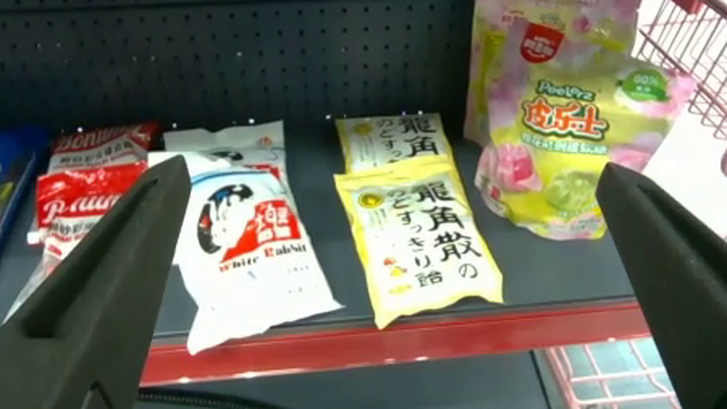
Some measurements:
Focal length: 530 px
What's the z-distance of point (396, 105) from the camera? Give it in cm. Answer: 64.1
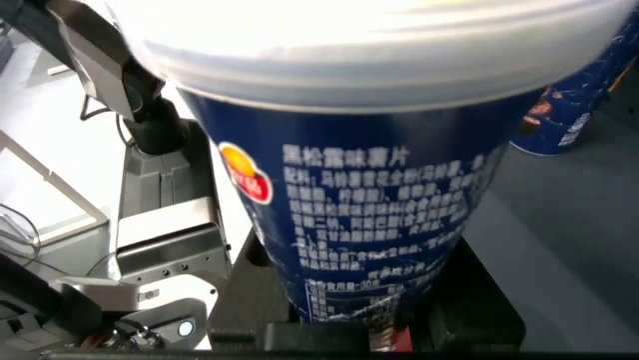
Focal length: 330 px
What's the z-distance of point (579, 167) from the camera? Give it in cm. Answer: 29.8
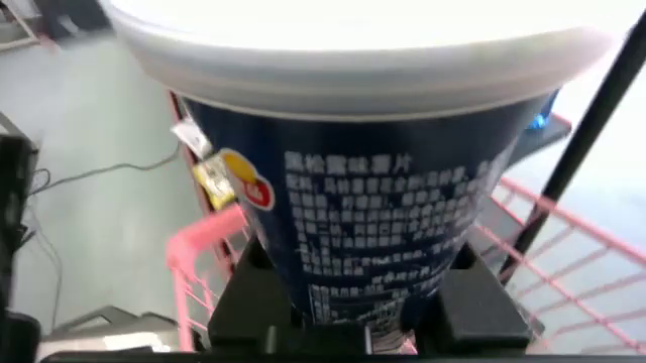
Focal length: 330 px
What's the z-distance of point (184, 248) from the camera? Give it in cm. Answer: 31.3
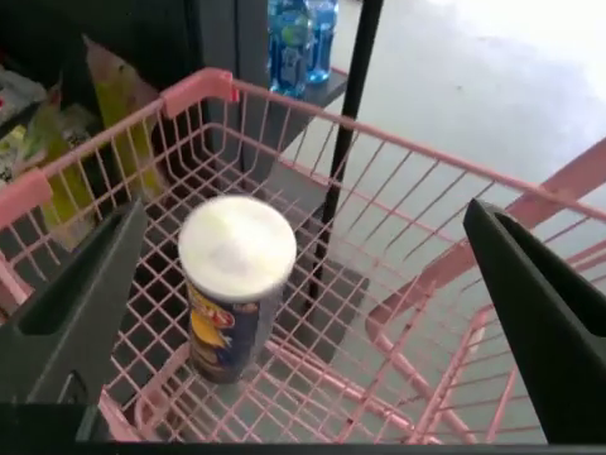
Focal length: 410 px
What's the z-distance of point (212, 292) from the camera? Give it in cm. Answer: 23.8
